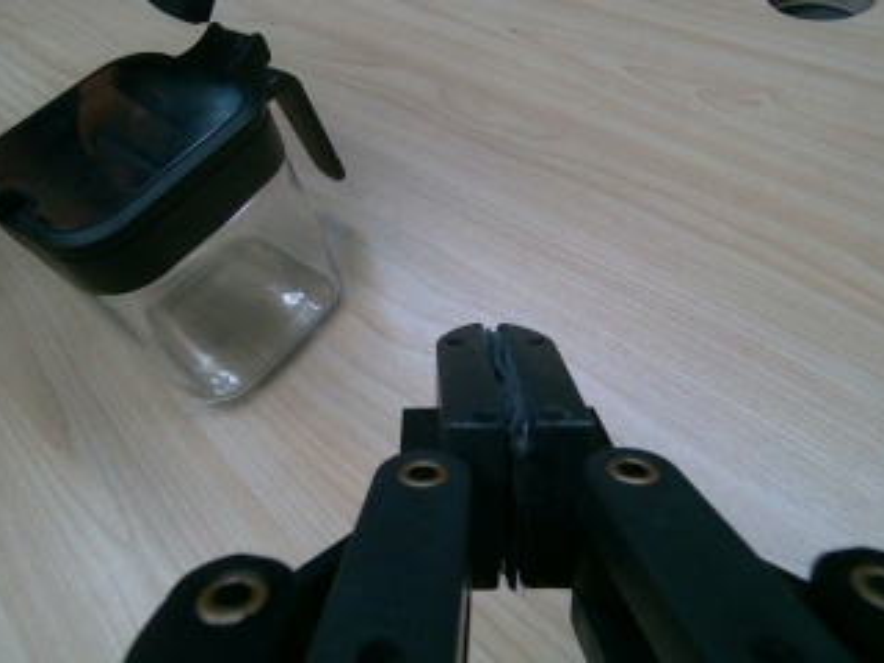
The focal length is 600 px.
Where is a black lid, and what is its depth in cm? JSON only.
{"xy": [114, 178], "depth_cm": 15.7}
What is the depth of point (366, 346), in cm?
22.3
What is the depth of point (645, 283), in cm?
21.9
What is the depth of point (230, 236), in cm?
18.9
